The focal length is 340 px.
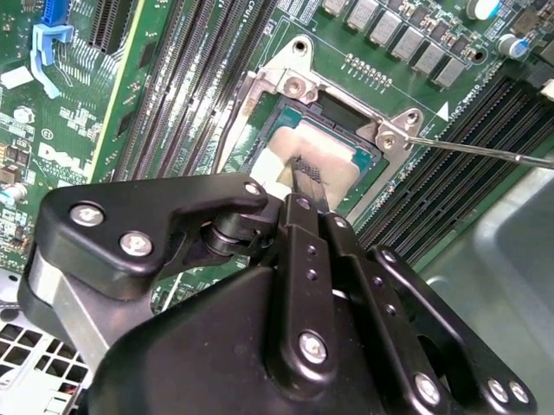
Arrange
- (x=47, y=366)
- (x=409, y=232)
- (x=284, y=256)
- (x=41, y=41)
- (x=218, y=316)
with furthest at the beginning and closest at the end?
(x=47, y=366) > (x=409, y=232) > (x=41, y=41) > (x=284, y=256) > (x=218, y=316)

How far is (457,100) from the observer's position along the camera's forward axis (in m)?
0.141

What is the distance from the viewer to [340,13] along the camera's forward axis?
12.2cm

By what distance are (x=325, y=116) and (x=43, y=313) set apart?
117 mm

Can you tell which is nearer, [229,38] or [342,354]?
[342,354]

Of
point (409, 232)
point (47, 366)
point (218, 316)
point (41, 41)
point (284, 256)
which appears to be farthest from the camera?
point (47, 366)

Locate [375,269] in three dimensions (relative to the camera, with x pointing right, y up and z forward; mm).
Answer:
(29, -19, 101)

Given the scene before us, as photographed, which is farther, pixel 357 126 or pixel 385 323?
pixel 357 126

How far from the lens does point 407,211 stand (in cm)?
16.8

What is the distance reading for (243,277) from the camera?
0.082 m

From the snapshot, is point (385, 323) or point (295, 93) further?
point (295, 93)

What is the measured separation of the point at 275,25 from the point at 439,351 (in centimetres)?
12.3

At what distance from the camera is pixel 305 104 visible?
0.141 m

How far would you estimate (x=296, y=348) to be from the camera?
61 millimetres

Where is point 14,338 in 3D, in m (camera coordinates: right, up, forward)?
(-0.180, -0.092, 0.233)

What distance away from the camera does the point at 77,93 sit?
145mm

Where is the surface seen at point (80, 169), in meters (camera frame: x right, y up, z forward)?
(-0.095, 0.017, 0.165)

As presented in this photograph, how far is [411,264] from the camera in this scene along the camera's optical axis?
187mm

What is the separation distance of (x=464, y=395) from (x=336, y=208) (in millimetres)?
99

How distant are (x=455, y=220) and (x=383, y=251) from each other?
7.4 cm

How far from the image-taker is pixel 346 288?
0.320 feet

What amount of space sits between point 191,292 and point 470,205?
0.529 feet

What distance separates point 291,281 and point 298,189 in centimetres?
6.6
